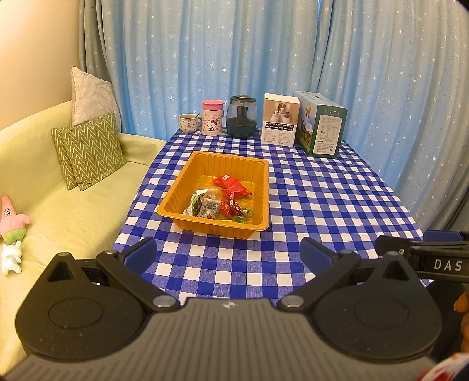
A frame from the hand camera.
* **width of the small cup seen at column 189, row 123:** 96 mm.
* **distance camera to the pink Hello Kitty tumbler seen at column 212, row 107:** 843 mm.
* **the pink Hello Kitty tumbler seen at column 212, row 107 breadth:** 82 mm.
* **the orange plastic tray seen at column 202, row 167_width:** 217 mm.
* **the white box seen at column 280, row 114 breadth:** 135 mm.
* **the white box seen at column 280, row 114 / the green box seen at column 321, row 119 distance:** 160 mm.
